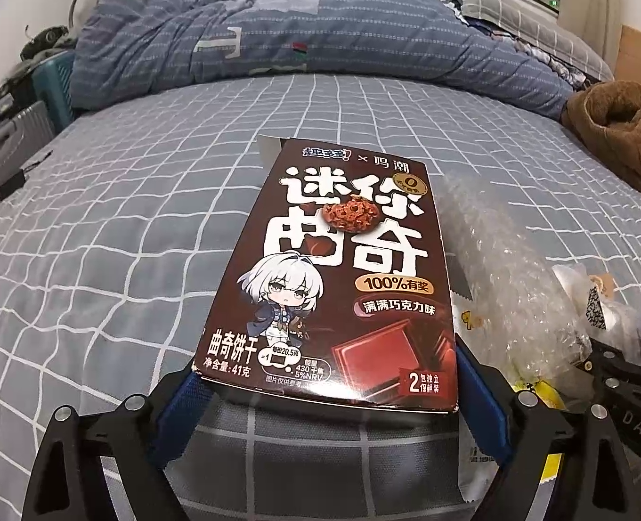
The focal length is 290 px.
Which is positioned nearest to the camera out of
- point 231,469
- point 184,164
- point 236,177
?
point 231,469

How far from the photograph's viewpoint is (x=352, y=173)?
6.11 inches

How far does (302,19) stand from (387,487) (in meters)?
0.768

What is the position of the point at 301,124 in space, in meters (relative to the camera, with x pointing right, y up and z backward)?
(-0.026, 0.179, -0.351)

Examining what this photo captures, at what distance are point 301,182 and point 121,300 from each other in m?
0.132

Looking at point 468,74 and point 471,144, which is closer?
point 471,144

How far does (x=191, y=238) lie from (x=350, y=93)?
447 millimetres

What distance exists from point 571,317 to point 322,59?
2.304 feet

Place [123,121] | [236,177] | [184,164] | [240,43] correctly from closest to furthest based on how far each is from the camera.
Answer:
[236,177] < [184,164] < [123,121] < [240,43]

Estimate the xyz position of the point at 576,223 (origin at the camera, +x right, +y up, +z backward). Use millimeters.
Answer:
(263, 40, -210)

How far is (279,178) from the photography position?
0.148 metres

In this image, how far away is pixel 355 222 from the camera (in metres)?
0.130

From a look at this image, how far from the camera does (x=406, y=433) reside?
106 mm

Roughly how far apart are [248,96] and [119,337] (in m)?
0.503

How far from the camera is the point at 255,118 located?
1.231 ft

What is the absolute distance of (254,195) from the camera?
0.722 feet

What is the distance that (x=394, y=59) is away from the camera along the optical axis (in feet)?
1.818

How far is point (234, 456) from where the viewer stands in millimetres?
96

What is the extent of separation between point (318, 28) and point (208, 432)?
726 millimetres

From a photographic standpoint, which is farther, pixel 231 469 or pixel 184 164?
pixel 184 164

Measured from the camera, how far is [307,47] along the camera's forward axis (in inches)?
21.31

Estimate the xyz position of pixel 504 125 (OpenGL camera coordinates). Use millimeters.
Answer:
(355, 266, -437)

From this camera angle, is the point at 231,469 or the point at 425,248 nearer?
the point at 231,469
